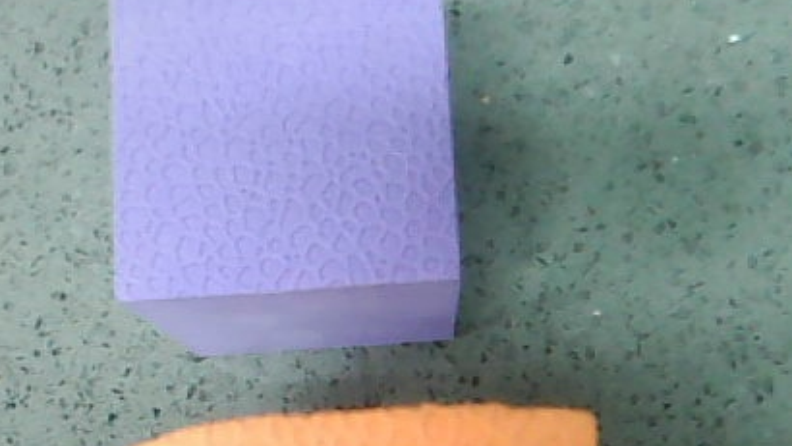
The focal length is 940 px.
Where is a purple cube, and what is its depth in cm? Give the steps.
Location: (288, 213)
Opposite edges: (115, 164), (450, 143)
Size in the image = √((450 - 115)² + (164 - 143)²) = 336 px
Real size ≈ 5.9 cm
Depth = focal length · real size / size in the image = 940 · 5.9 / 336 = 16.5 cm
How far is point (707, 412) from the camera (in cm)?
21.0
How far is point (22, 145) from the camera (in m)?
0.234
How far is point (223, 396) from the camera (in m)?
0.221
